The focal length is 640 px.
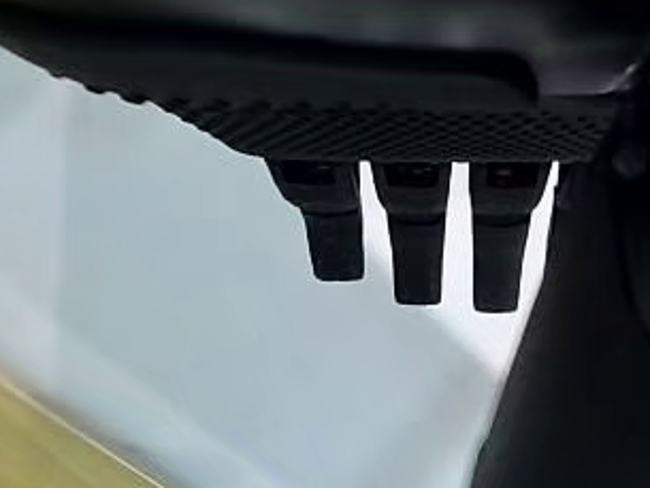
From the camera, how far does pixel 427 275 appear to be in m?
0.176

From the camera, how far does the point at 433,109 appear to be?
0.065m

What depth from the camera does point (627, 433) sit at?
0.055m

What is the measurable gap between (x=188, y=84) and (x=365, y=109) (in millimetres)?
17

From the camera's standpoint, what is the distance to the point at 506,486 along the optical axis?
0.069 m

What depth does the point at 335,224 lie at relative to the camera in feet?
0.520

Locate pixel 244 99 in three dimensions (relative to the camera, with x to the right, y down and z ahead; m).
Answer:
(-0.008, -0.014, 0.068)

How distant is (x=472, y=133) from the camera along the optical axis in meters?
0.071

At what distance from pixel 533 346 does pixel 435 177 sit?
8.2 centimetres

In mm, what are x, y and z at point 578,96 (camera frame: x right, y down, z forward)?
(22, -13, 55)

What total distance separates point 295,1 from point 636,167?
3.0 centimetres

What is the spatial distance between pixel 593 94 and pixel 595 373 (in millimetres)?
26

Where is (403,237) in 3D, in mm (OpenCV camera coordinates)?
(20, -2, 165)

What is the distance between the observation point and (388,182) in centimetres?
14.4

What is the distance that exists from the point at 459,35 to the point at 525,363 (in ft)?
0.113

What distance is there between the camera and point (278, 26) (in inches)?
2.19

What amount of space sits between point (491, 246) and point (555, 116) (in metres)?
0.095

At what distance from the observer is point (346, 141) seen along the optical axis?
0.082 meters
